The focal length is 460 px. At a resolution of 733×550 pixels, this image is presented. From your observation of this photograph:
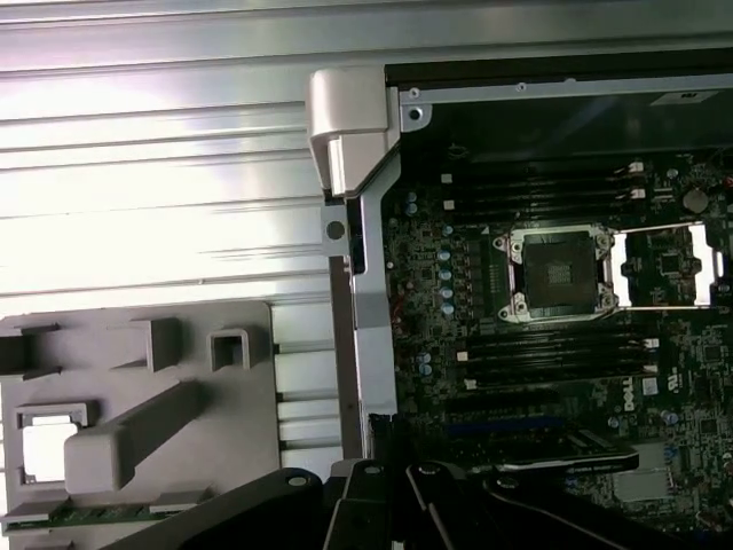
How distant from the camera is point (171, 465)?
1.184 ft

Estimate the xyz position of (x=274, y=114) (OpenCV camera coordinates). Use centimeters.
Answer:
(-7.4, -13.9, 37.1)

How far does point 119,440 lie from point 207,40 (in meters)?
0.314

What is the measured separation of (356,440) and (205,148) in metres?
0.264

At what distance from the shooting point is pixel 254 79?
1.215 ft

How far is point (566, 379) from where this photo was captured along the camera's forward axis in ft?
1.163

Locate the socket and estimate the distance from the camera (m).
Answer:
(558, 272), 0.356 m

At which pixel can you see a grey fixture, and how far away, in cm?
(150, 401), 29.6 cm

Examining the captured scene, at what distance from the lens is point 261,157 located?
1.215ft

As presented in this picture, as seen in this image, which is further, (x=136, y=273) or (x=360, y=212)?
(x=136, y=273)

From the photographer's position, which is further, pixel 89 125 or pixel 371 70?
pixel 89 125

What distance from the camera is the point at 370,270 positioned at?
219mm

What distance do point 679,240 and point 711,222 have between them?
0.100 ft

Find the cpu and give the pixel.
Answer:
(46, 445)

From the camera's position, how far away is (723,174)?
0.364 metres

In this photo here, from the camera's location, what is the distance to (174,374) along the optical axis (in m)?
0.362

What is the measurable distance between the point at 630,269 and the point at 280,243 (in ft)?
0.927

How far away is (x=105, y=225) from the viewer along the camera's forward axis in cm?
36.8

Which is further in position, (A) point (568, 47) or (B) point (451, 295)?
(A) point (568, 47)

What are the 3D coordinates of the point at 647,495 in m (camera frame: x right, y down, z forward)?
(0.225, 0.168, 0.357)
